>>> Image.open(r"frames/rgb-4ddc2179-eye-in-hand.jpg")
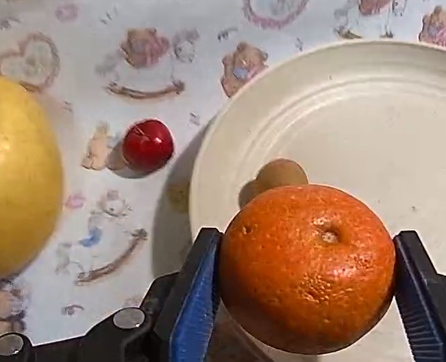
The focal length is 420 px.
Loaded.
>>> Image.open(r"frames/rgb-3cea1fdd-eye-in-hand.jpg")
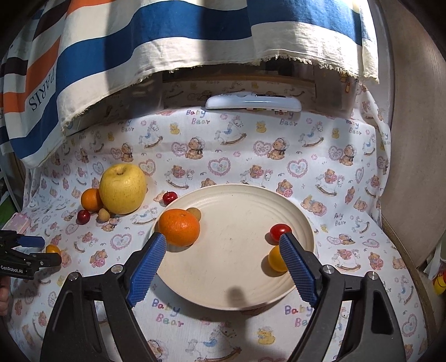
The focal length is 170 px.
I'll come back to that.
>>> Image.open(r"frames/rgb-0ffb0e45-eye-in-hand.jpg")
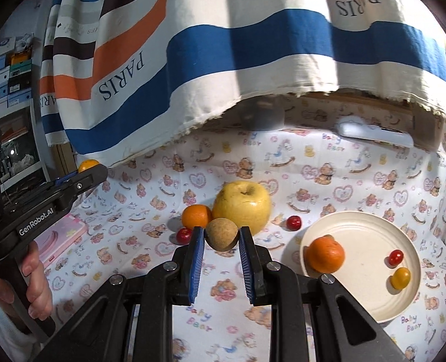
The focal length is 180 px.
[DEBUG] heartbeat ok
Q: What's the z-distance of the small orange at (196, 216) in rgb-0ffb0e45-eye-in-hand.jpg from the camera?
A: roughly 10.5 inches
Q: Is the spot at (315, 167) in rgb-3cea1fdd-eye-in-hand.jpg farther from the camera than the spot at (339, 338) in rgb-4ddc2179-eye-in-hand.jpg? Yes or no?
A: yes
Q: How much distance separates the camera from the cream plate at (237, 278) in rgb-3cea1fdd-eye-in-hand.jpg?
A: roughly 6.3 inches
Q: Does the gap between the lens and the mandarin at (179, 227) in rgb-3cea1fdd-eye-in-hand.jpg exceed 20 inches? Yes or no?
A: no
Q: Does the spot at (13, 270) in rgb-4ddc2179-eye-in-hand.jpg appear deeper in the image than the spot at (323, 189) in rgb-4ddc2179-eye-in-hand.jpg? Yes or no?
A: yes
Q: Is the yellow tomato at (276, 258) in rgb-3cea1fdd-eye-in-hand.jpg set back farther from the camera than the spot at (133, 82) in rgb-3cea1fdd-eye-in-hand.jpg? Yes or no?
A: no
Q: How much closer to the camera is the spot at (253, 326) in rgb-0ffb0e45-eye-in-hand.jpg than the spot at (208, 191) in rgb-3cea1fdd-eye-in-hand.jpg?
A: 5.1 inches
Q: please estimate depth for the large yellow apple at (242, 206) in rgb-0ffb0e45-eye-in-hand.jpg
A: roughly 9.4 inches
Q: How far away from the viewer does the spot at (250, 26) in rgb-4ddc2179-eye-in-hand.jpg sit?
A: roughly 8.2 inches
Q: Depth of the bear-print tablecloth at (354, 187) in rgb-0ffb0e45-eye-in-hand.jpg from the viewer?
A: roughly 9.4 inches
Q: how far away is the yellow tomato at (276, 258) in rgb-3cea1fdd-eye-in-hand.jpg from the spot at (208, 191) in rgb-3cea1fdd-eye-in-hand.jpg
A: roughly 5.9 inches
